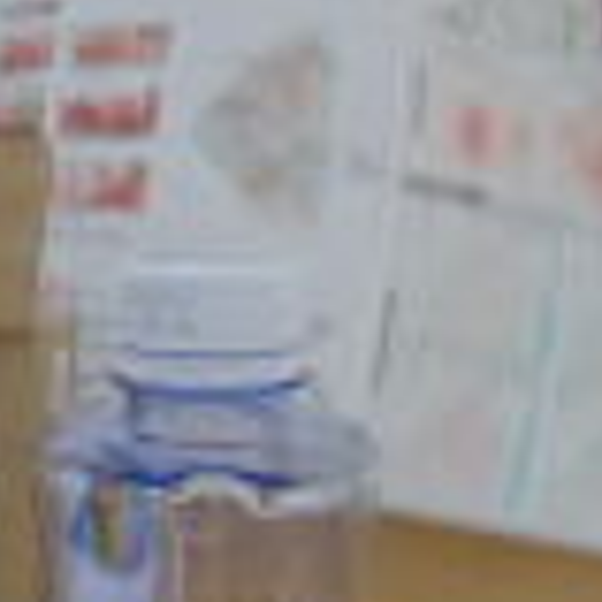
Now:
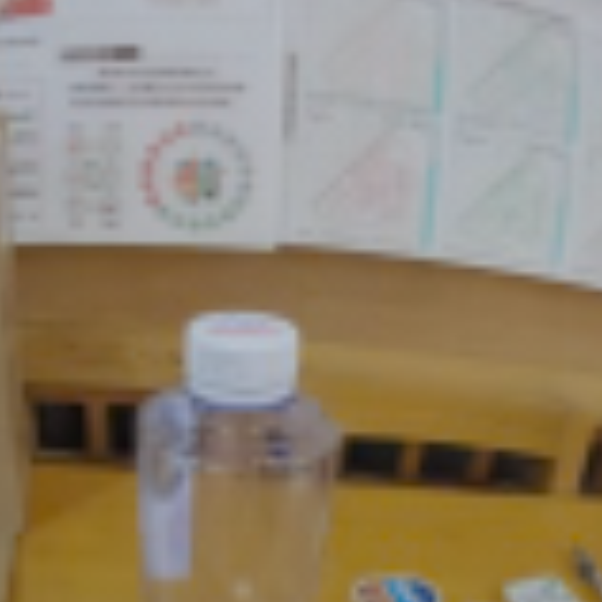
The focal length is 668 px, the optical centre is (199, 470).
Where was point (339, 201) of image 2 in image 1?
[422, 462]
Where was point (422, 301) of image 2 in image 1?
[497, 573]
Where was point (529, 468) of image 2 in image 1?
out of view
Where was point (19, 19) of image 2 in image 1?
[109, 212]
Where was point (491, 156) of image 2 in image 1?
[591, 420]
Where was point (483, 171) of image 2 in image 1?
[581, 437]
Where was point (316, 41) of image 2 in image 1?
[418, 279]
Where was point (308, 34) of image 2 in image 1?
[411, 269]
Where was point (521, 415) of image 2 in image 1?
out of view
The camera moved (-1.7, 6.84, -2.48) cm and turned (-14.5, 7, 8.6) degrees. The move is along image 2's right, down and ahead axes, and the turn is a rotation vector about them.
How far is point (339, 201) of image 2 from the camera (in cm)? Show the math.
In image 1: (422, 462)
Lens distortion: too large to triangulate
Depth ≈ 49.0 cm
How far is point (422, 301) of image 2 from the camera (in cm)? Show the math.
In image 1: (497, 573)
Lens distortion: too large to triangulate
Depth ≈ 53.9 cm
